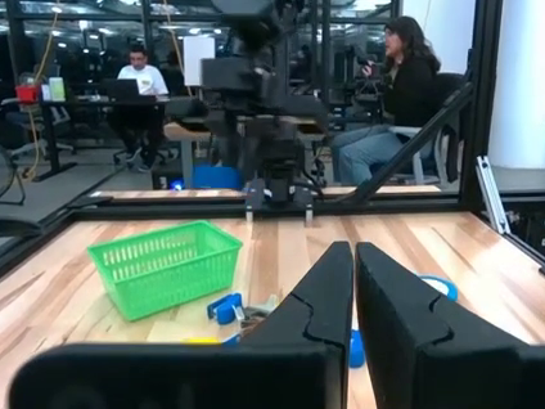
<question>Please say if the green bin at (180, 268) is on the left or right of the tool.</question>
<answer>Left</answer>
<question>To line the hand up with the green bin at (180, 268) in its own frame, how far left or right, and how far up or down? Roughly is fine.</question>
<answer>Left: 16 cm and down: 18 cm</answer>
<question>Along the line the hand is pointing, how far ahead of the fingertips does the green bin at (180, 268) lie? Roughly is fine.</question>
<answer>30 cm</answer>
